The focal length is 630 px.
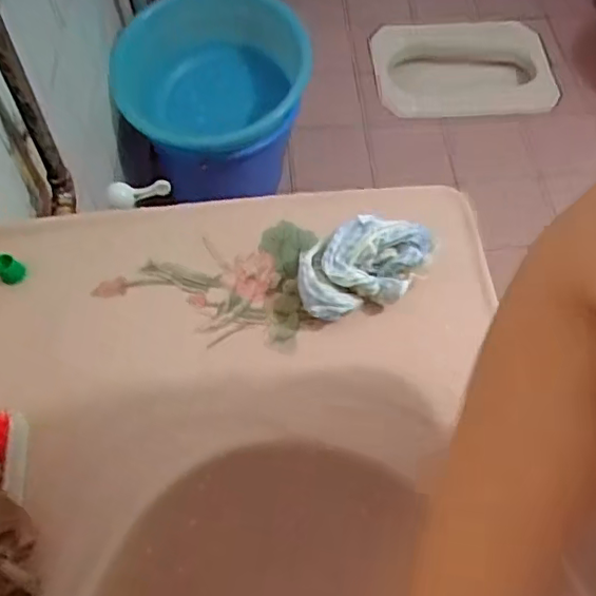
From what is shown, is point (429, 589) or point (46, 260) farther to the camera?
point (46, 260)

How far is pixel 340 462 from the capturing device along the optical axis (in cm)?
42.2

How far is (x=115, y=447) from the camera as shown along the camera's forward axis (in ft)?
1.404

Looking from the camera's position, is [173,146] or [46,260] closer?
[46,260]

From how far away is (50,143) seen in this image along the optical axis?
66.0 cm

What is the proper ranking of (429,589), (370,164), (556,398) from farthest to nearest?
(370,164), (429,589), (556,398)

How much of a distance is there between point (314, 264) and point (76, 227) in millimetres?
200

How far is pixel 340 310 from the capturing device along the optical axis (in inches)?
17.41

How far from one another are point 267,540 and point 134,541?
3.70 inches

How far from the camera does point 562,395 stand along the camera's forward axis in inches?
11.69

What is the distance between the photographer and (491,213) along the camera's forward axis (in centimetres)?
144.7

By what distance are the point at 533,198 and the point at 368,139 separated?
397 mm

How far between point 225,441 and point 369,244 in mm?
170

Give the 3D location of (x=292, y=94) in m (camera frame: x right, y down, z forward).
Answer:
(-0.009, -0.364, 1.126)

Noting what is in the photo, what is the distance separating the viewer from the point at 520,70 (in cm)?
160.7

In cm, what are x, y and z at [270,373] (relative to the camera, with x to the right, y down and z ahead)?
(-1.9, 5.3, 44.2)

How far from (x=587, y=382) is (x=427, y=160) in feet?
3.987

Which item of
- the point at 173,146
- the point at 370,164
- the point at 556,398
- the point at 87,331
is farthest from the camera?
the point at 370,164

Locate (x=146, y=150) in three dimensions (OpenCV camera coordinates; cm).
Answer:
(-28.6, -27.8, 118.5)

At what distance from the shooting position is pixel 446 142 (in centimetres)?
141.5

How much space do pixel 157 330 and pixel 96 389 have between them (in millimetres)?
59

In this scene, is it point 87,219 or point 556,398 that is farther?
point 87,219

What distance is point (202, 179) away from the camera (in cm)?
122.2
